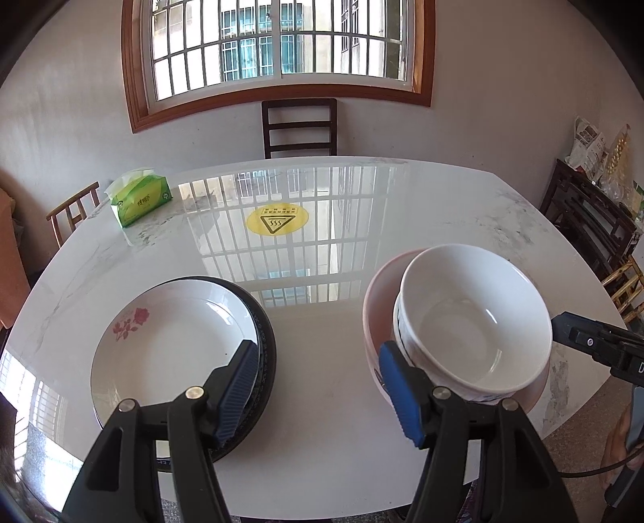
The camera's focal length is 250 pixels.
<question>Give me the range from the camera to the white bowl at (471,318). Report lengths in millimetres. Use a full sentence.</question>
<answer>The white bowl at (471,318) has a depth from the camera of 168 millimeters.</answer>
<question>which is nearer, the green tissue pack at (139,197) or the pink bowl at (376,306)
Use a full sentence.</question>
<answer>Comparing how far the green tissue pack at (139,197) and the pink bowl at (376,306) are from the camera, the nearer is the pink bowl.</answer>
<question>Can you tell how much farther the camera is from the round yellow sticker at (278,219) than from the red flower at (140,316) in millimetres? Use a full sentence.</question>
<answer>Measured from the camera, the round yellow sticker at (278,219) sits behind the red flower at (140,316) by 171 millimeters.</answer>
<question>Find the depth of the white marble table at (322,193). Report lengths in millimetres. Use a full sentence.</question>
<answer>The white marble table at (322,193) appears at a camera distance of 444 millimeters.</answer>
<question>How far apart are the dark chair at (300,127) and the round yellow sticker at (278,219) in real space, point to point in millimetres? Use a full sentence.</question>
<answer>The dark chair at (300,127) and the round yellow sticker at (278,219) are 871 millimeters apart.</answer>
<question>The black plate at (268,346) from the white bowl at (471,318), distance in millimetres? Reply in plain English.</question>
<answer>Straight-line distance, the black plate at (268,346) to the white bowl at (471,318): 162 millimeters.</answer>
